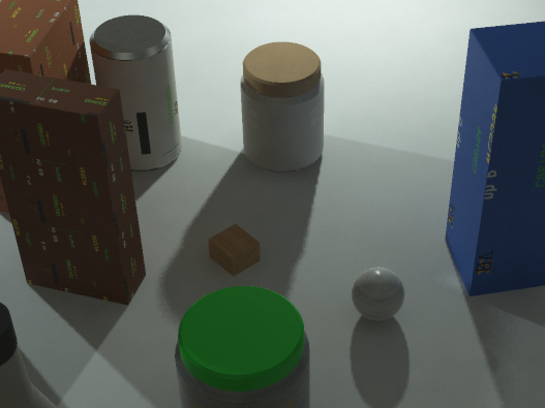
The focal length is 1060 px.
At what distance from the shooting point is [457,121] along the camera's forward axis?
97.8 cm

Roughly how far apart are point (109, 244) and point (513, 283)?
1.008 ft

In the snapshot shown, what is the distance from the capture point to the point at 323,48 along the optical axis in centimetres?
107.6

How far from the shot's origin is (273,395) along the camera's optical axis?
0.64 meters

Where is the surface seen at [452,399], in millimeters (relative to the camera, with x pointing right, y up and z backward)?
(126, -137, -732)

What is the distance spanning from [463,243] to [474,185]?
0.06 meters

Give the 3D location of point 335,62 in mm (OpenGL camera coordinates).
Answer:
(63, 142, -1056)

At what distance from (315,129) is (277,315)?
28.2 centimetres

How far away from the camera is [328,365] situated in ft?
2.49

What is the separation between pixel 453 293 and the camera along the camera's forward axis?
809 millimetres

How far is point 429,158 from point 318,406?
29.5cm

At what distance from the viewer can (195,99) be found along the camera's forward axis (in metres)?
1.01

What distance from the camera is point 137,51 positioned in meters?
0.85

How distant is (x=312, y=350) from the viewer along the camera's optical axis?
76.9 centimetres

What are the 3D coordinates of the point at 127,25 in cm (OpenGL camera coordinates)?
(-11.9, 14.8, -88.2)

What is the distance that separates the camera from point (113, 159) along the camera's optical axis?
2.392 ft
